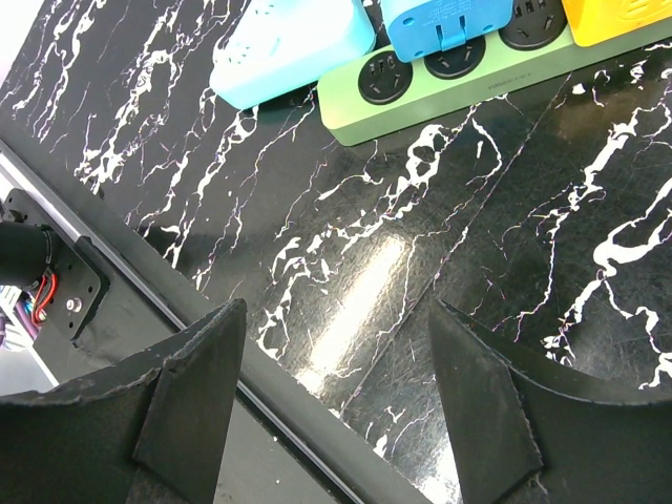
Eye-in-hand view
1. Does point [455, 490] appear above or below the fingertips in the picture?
below
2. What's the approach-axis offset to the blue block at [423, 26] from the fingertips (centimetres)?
15.1 centimeters
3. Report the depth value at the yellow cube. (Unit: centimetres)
19.8 centimeters
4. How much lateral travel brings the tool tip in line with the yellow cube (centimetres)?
right 12.7 centimeters
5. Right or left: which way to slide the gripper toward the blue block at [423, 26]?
right
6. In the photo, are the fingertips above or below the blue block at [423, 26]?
below
